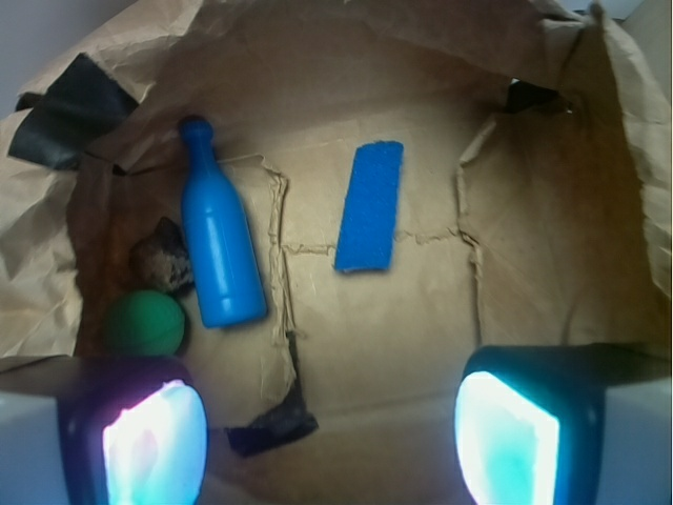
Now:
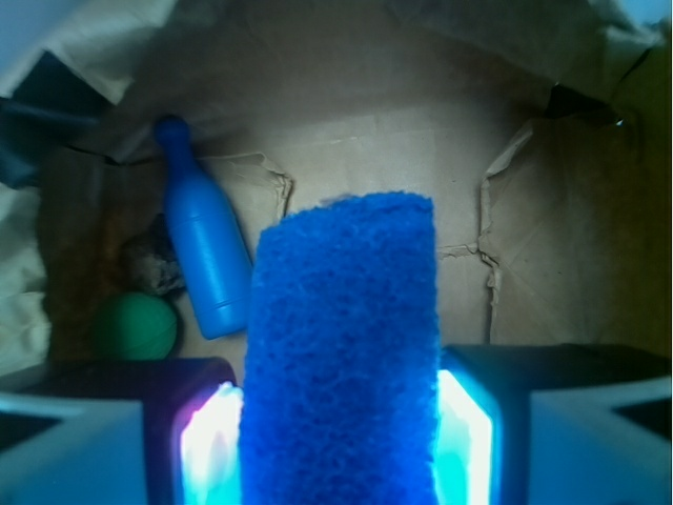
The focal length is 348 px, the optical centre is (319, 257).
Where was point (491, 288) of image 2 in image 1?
[474, 264]
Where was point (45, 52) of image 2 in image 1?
[80, 54]
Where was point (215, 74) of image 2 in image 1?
[215, 86]
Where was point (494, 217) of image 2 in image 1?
[470, 201]
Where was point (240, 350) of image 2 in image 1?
[247, 341]
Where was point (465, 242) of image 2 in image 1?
[447, 225]
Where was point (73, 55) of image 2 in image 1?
[105, 58]
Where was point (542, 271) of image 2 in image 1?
[517, 247]
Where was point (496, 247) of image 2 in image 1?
[475, 228]
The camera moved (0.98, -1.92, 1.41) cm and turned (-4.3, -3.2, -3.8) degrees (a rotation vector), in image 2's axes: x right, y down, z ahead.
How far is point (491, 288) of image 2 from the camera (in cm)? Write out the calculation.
Match in image 1: (474, 264)
Lens distortion: small
Corrected for the turn = (474, 264) rotated by (4.3, 3.2, 3.8) degrees = (498, 249)
Shift in y = 249 - 288 = -39 px
Pixels from centre = 249 - 257 = -8 px
Depth = (focal length × move down - pixels from centre × move ahead) / shift = (348 × (-1.92) - (-8) × 1.41) / (-39) = (-668.16 - (-11.28)) / (-39) = -656.88 / (-39) = 16.8 cm
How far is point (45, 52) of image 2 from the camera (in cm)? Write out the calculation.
Match in image 1: (80, 54)
Lens distortion: too large to triangulate
Estimated depth ≈ 8.4 cm
